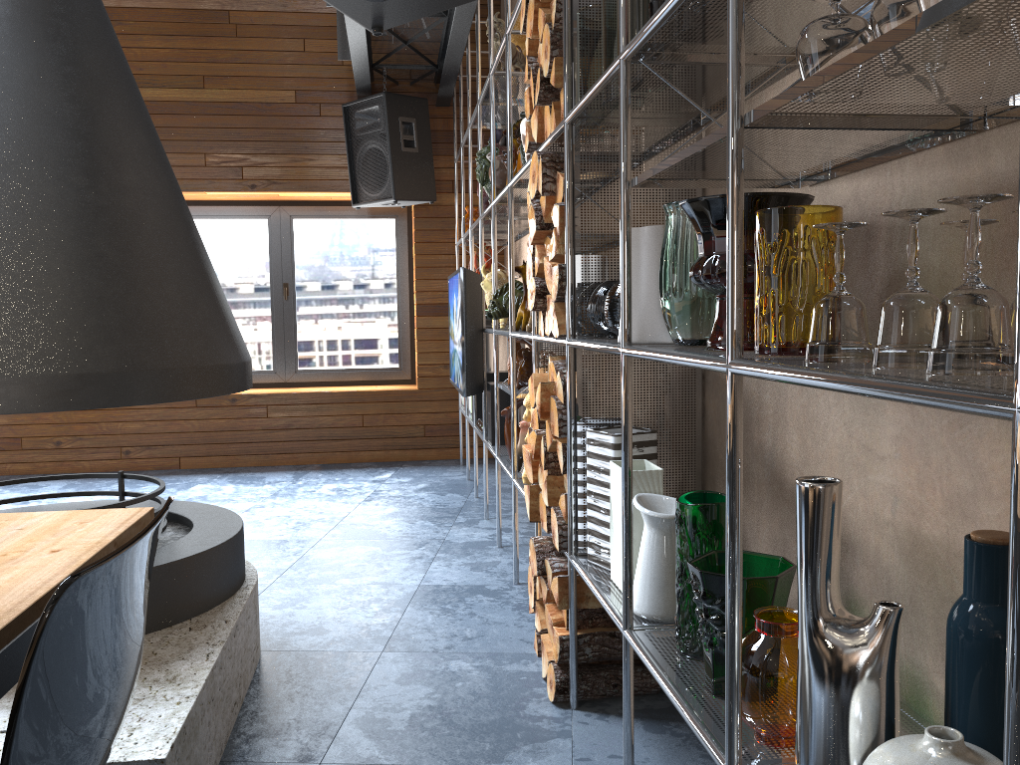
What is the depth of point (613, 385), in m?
2.370
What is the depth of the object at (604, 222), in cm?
237.8
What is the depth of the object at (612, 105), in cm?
236.2
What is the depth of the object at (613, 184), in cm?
240.9
